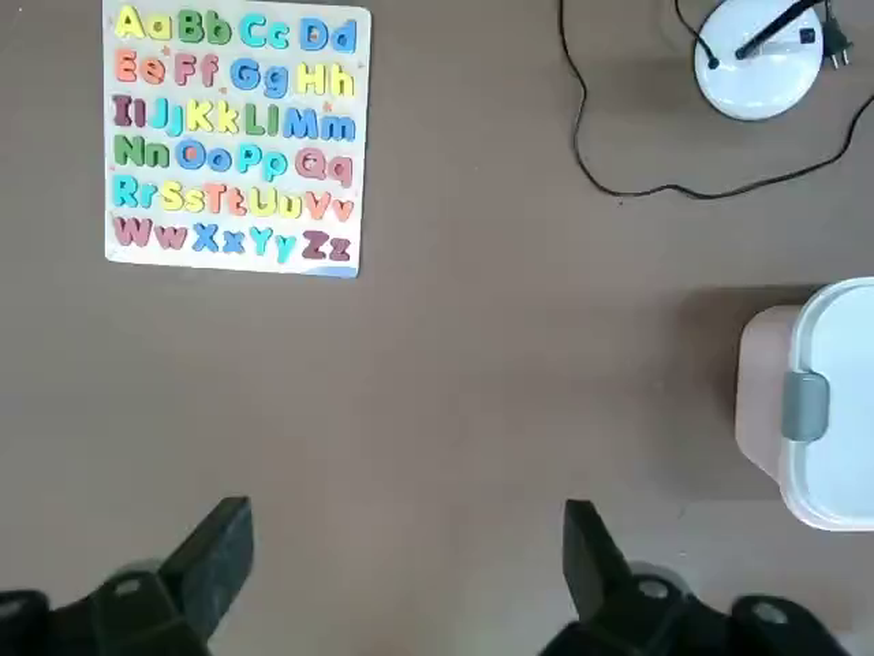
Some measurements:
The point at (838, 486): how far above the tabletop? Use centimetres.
15.8 centimetres
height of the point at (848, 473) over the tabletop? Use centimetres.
15.8 centimetres
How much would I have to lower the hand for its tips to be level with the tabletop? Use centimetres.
49.0 centimetres
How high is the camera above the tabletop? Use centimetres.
63.7 centimetres
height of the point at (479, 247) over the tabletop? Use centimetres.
0.0 centimetres
